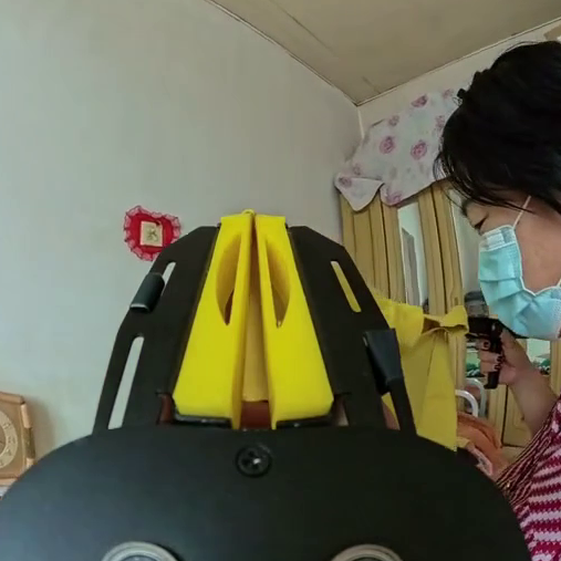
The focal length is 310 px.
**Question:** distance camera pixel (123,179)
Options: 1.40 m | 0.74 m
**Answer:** 1.40 m

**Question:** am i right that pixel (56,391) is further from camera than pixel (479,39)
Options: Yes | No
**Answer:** No

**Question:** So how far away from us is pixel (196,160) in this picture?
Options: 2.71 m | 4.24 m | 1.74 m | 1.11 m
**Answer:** 1.74 m

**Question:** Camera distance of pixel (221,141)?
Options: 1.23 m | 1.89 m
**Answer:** 1.89 m

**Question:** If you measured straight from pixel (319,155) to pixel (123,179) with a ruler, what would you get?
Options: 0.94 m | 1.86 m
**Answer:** 1.86 m

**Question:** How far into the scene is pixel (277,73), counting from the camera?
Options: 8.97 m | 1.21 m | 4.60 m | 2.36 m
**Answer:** 2.36 m

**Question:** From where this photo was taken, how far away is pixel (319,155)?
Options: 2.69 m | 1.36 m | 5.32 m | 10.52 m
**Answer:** 2.69 m

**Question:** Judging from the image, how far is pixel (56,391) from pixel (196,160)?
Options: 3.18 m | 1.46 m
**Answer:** 1.46 m

